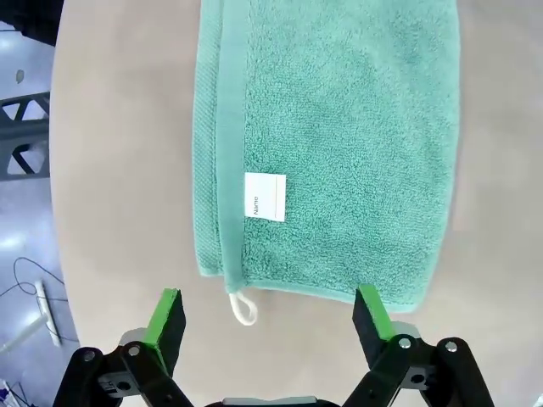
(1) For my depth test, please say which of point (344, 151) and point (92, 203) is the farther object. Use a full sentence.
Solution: Of point (344, 151) and point (92, 203), the more remote from the camera is point (92, 203).
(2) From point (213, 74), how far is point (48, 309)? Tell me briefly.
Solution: Straight-line distance, point (213, 74) to point (48, 309): 189.3 centimeters.
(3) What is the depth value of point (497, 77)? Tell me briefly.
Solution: The photo places point (497, 77) at a depth of 16.7 centimeters.
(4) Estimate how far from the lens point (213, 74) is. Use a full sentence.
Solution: The distance from the camera to point (213, 74) comes out to 19.7 centimeters.
